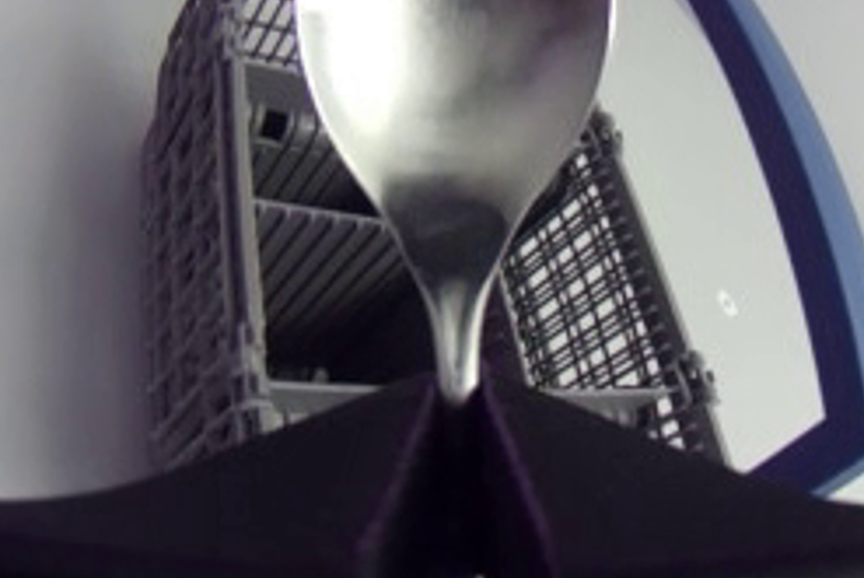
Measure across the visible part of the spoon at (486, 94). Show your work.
Actual size ≈ 3.8 cm
Edges: (313, 94), (592, 94)
Size in the image = 592 − 313 = 279 px
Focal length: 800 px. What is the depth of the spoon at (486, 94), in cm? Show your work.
Distance from the camera = focal length × actual size / size in the image = 800 × 3.8 / 279 = 10.9 cm
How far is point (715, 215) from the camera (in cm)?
56.4
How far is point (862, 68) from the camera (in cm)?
67.0
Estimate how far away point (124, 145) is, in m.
0.315
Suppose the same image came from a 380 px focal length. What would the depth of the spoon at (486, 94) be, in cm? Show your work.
Distance from the camera = focal length × actual size / size in the image = 380 × 3.8 / 279 = 5.2 cm
